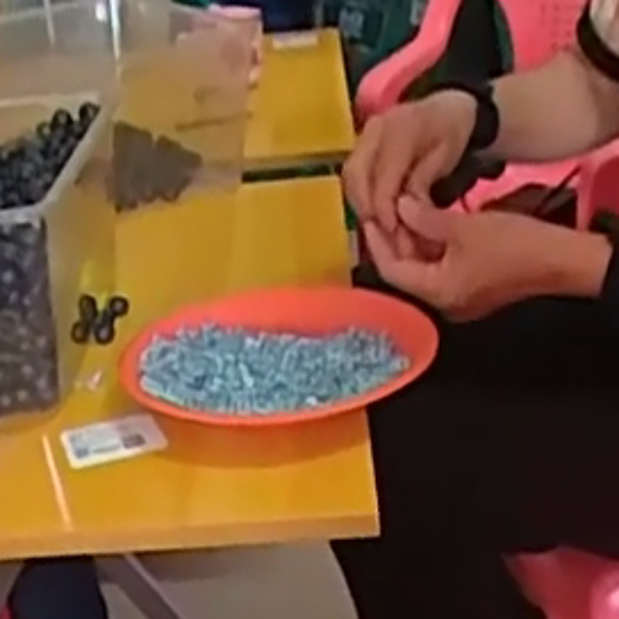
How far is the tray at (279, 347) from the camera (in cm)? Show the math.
Edges: (119, 373), (438, 338)
Actual span ≈ 20.6 cm
Span in pixels = sqrt((438 - 119)^2 + (373 - 338)^2) = 321 px
Focal length ≈ 1320 px
Distance from the camera = focal length * actual span / span in pixels = 1320 * 20.6 / 321 = 84.7 cm
